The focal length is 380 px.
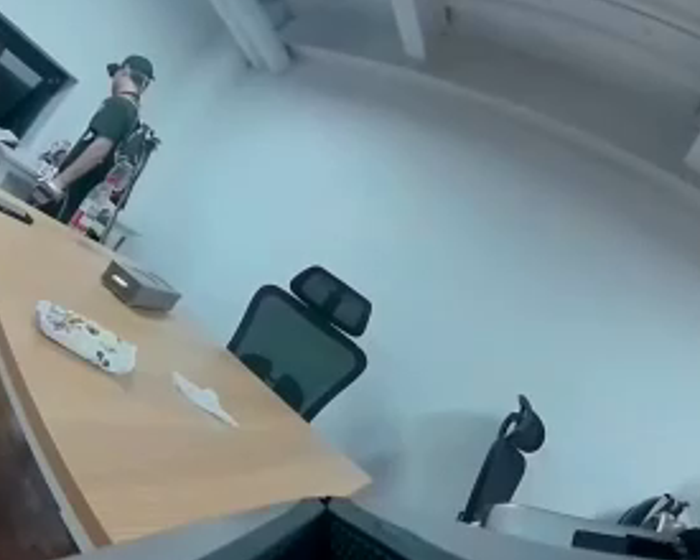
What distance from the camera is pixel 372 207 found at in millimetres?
2141

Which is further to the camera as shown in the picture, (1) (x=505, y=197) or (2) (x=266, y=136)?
(2) (x=266, y=136)

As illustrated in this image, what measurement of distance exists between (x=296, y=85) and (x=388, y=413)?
236.5 cm

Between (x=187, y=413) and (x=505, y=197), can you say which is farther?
(x=505, y=197)

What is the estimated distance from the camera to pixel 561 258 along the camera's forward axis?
1773 mm

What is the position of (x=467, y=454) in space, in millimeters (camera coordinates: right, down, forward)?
(535, 772, 1589)

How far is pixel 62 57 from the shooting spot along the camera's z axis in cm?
214.6

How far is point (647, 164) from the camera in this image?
1689 millimetres

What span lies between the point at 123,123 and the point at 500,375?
2123 millimetres

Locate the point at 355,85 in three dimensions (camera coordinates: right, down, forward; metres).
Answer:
(0.049, -1.347, 2.530)

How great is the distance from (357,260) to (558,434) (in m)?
1.29

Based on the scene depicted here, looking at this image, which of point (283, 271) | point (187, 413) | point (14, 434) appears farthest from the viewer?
point (283, 271)

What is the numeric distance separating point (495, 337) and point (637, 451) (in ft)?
2.74

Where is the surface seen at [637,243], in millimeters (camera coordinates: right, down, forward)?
(1417, -201, 1683)

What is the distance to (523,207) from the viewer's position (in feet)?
6.25

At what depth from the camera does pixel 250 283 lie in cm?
217.5

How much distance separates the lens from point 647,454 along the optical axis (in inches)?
54.18

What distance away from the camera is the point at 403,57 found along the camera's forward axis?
7.728ft

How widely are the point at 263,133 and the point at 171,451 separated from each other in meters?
2.52

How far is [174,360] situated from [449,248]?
1.51 m

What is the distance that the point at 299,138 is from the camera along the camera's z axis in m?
2.48

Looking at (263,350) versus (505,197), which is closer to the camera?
(263,350)

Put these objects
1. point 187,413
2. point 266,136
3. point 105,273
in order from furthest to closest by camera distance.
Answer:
point 266,136
point 105,273
point 187,413
